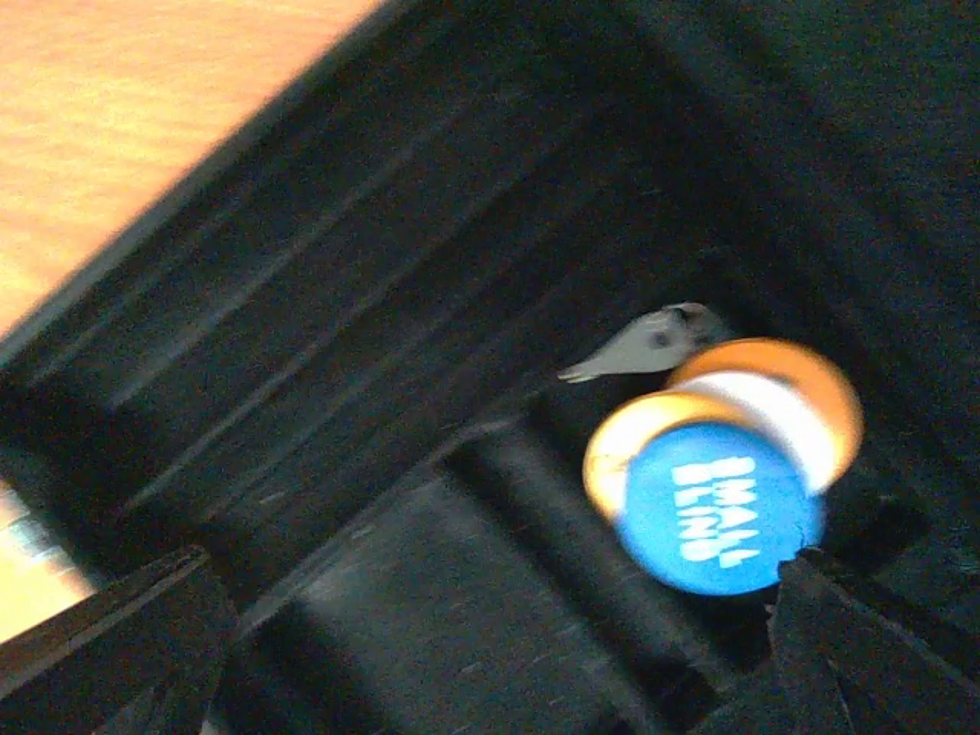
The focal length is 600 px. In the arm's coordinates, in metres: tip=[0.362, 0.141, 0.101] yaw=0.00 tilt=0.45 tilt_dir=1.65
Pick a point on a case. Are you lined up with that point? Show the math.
Case: pixel (307, 307)
Where the gripper would land: (510, 485)
Offset right in the image ≈ -0.058 m
Offset up in the image ≈ 0.051 m
Image right, in the arm's axes = (cos(yaw), sin(yaw)) = (cos(0.00), sin(0.00)) = (1.000, 0.000)
Image up, in the arm's axes = (-sin(yaw), cos(yaw)) = (0.000, 1.000)
Move = offset right * image right + offset up * image up = -0.058 * (1.000, 0.000) + 0.051 * (0.000, 1.000) = (-0.058, 0.051) m
Target = tip + move = (0.362, 0.141) + (-0.058, 0.051) = (0.304, 0.192) m
Length of the move = sqrt((-0.058)^2 + 0.051^2) = 0.077 m
Lined up (within 0.02 m)? 0.077 >= 0.02, so no
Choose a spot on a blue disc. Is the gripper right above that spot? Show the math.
Blue disc: pixel (708, 513)
Where the gripper would land: (510, 485)
Offset right in the image ≈ 0.051 m
Offset up in the image ≈ -0.004 m
Image right, in the arm's axes = (cos(yaw), sin(yaw)) = (cos(0.00), sin(0.00)) = (1.000, 0.000)
Image up, in the arm's axes = (-sin(yaw), cos(yaw)) = (0.000, 1.000)
Move = offset right * image right + offset up * image up = 0.051 * (1.000, 0.000) + (-0.004) * (0.000, 1.000) = (0.051, -0.004) m
Target = tip + move = (0.362, 0.141) + (0.051, -0.004) = (0.413, 0.137) m
Length of the move = sqrt(0.051^2 + (-0.004)^2) = 0.051 m
Lined up (within 0.02 m)? 0.051 >= 0.02, so no
